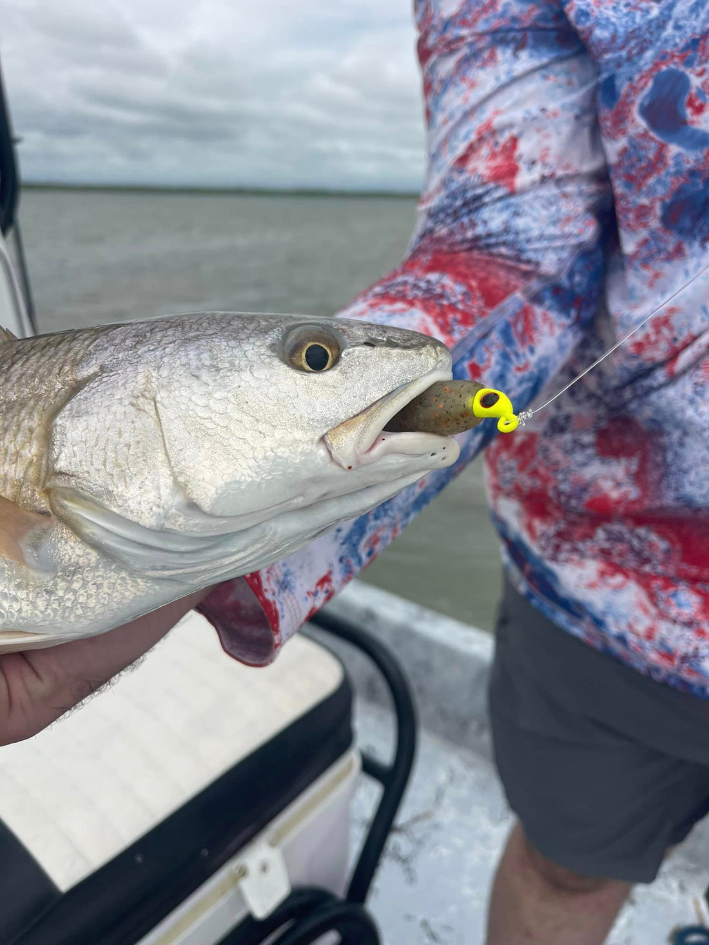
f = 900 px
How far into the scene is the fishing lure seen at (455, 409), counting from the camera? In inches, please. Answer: 14.0 in.
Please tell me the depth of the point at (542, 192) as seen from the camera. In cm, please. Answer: 50.4 cm.
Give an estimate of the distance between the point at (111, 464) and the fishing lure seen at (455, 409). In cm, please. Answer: 13.9 cm.
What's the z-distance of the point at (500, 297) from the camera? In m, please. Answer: 0.487 m.
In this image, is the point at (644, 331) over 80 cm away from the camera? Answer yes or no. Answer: No.
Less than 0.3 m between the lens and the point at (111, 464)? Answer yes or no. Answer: No.
